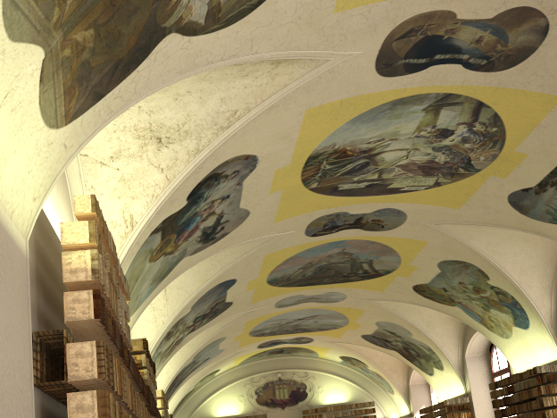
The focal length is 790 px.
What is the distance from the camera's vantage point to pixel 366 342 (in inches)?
1260

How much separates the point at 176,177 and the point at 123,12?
4761mm

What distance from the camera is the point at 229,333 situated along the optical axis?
2764cm

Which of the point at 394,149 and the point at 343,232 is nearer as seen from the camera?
the point at 394,149

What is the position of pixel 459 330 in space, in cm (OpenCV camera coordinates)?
(641, 428, 2754)

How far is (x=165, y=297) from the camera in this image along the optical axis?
61.7 feet

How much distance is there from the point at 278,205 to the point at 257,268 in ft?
15.0

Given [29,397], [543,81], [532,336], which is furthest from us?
[532,336]

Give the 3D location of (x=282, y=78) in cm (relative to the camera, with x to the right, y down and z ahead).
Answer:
(6, -177, 1099)

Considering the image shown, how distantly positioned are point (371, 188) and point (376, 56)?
5634 mm

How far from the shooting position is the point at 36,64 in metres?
6.16

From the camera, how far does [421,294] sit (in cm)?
2415

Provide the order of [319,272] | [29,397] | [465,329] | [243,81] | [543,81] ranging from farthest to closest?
[465,329]
[319,272]
[543,81]
[243,81]
[29,397]

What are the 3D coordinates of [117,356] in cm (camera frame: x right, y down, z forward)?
(-195, 179, 962)

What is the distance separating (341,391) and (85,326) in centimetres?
3037

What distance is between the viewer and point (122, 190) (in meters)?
11.6

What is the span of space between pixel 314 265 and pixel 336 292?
12.1 feet

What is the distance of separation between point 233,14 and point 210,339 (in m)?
19.0

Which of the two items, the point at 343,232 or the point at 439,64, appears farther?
the point at 343,232

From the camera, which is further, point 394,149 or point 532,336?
point 532,336

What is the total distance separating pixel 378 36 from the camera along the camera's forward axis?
10744mm

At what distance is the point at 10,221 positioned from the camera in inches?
260

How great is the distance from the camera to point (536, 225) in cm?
1720
